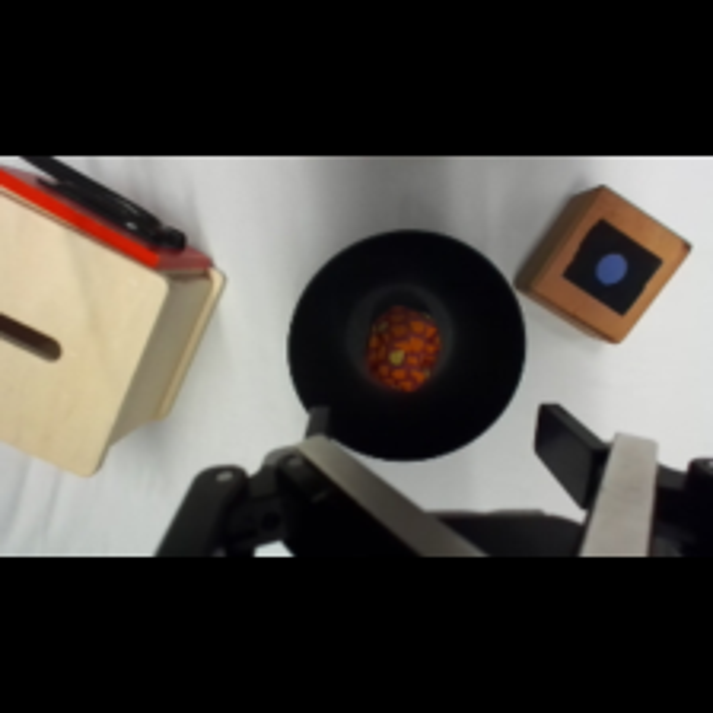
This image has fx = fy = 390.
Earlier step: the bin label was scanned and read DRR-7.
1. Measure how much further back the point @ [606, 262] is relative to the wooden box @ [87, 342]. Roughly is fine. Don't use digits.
five centimetres
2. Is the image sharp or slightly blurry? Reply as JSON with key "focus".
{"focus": "slightly blurry"}
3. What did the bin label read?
The bin label read DRR-7.
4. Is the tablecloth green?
No, the surface is covered in white cloth.
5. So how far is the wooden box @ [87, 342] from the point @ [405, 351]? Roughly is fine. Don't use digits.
twenty-three centimetres
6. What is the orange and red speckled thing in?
It is in the black bowl.
